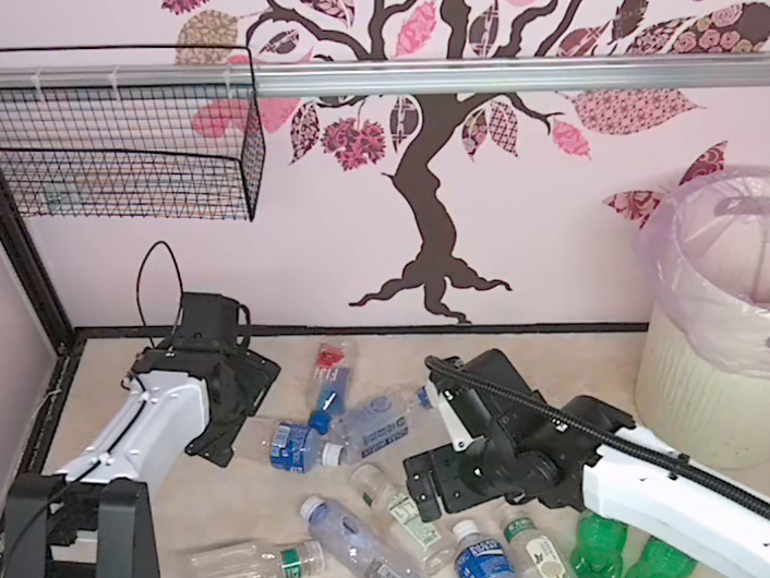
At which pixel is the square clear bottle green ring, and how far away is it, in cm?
(228, 573), 95.1 cm
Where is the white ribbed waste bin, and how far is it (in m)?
(706, 408), 0.993 m
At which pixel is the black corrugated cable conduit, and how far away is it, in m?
(615, 449), 0.587 m
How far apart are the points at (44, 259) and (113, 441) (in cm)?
67.8
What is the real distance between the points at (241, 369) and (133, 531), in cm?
40.2
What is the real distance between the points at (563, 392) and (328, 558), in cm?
41.6
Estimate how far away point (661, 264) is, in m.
0.936
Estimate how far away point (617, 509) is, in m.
0.589
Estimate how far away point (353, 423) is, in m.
1.056
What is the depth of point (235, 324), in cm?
83.3
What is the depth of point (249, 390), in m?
0.912
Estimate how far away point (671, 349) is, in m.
0.982
